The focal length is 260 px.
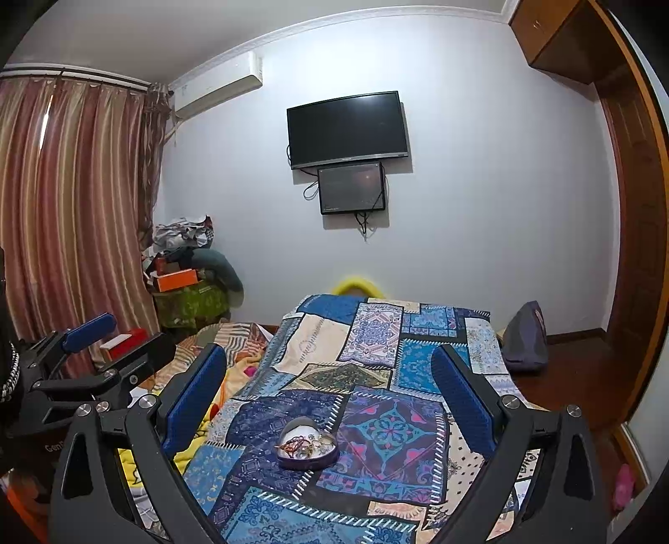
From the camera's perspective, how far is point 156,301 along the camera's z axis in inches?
63.98

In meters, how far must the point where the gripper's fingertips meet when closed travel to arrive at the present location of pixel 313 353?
0.668

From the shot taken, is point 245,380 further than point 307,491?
Yes

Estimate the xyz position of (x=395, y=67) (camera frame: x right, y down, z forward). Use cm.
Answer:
(44.7, -136.6, 122.8)

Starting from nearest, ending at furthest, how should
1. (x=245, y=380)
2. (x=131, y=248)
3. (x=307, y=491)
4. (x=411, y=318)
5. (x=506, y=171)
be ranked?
(x=307, y=491) < (x=245, y=380) < (x=411, y=318) < (x=506, y=171) < (x=131, y=248)

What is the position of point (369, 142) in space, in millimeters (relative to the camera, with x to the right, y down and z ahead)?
(253, -791, 1357)

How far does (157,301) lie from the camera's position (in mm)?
1621

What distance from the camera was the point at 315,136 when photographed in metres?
1.434

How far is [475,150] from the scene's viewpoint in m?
1.240

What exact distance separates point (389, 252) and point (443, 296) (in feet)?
1.480

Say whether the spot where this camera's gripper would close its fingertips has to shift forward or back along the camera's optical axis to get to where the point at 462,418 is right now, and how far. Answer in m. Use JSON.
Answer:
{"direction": "back", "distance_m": 0.049}

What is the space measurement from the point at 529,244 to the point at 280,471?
173.7cm

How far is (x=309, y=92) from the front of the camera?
4.707 ft

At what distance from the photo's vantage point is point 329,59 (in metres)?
1.321

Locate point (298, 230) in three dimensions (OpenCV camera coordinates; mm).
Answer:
(-187, -310, 1702)

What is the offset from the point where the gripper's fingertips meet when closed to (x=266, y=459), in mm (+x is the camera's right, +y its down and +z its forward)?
(-101, 267, 215)

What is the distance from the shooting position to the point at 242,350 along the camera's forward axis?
1.101 m

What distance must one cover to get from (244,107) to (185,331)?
67.93 inches

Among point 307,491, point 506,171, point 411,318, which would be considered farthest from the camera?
point 506,171

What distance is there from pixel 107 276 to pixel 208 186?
107.2 centimetres

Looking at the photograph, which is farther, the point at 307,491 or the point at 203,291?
the point at 203,291

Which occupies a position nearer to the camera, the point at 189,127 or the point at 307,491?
the point at 307,491

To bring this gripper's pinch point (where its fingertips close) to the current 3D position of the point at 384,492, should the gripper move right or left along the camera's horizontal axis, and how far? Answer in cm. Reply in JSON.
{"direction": "right", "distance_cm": 8.4}

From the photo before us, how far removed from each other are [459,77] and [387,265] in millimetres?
1386

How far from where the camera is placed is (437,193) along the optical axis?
1.385 m

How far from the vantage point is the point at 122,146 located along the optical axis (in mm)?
1423

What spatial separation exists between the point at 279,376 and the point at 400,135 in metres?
1.388
